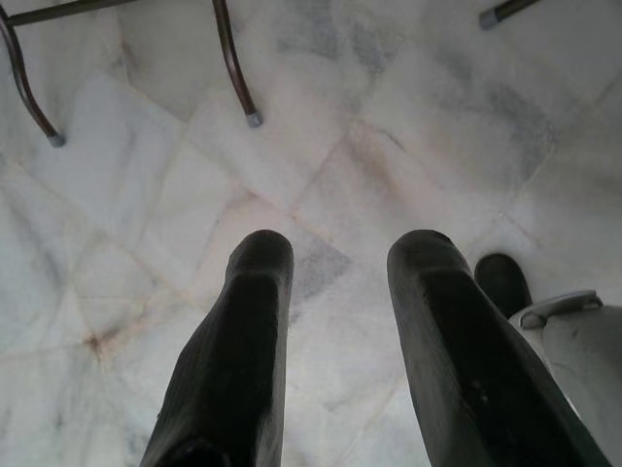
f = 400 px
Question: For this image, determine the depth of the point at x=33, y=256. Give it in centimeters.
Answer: 83.9 cm

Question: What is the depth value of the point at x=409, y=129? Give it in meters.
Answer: 0.603 m

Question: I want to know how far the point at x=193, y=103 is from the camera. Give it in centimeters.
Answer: 70.4 cm

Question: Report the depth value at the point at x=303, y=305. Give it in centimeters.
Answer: 65.9 cm

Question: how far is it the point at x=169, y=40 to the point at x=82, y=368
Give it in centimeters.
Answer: 66.4 cm

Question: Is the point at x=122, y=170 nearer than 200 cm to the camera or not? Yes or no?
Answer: yes

